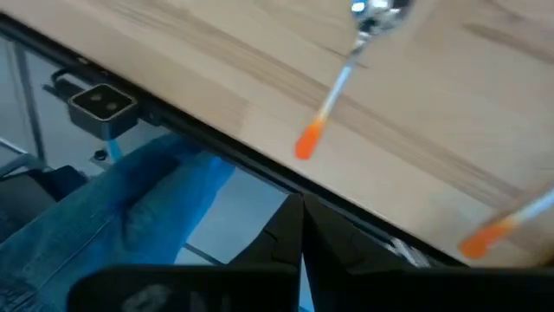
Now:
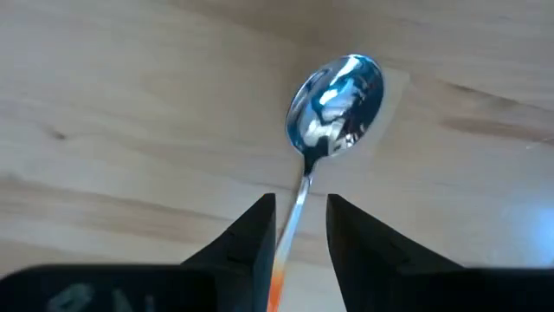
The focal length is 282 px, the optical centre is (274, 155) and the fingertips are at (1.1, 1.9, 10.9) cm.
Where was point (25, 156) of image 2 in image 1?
out of view
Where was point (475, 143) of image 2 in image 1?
[485, 48]
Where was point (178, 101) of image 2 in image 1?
out of view
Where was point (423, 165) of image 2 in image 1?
[443, 58]
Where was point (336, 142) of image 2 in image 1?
[385, 13]
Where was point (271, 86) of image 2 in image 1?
out of view
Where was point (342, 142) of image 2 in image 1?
[390, 14]
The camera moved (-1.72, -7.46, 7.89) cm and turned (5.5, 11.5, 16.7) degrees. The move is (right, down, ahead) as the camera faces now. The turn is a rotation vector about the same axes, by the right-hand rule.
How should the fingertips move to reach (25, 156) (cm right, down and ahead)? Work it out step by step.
In image 1: out of view, so can't triangulate
Estimated depth: about 12.6 cm
Right of the camera: about -11.3 cm
Down from the camera: about 0.0 cm
From the fingertips = (right, down, depth) - fingertips = (-11.3, 0.0, 12.6) - (1.1, 1.9, 10.9) = (-12.4, -1.9, 1.7) cm
If I closed now, would that point be between the fingertips? no
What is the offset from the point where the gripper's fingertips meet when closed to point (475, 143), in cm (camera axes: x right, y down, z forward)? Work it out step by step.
In image 1: (485, 48)
Lens distortion: small
With the camera's turn undone = (485, 48) rotated by (-5.5, -11.5, -16.7) degrees = (373, 47)
Disparity in x = 373 - 475 = -102 px
Pixels from centre = 373 - 274 = 99 px
Depth = (focal length * move right - pixels from centre * move ahead) / disparity = (282 * (-1.72) - 99 * 7.89) / (-102) = (-485.04 - 781.11) / (-102) = -1266.15 / (-102) = 12.4 cm
Right of the camera: about 9.0 cm
Down from the camera: about -0.6 cm
From the fingertips = (right, down, depth) - fingertips = (9.0, -0.6, 12.4) - (1.1, 1.9, 10.9) = (7.9, -2.5, 1.5) cm
If I closed now, would that point be between the fingertips? no
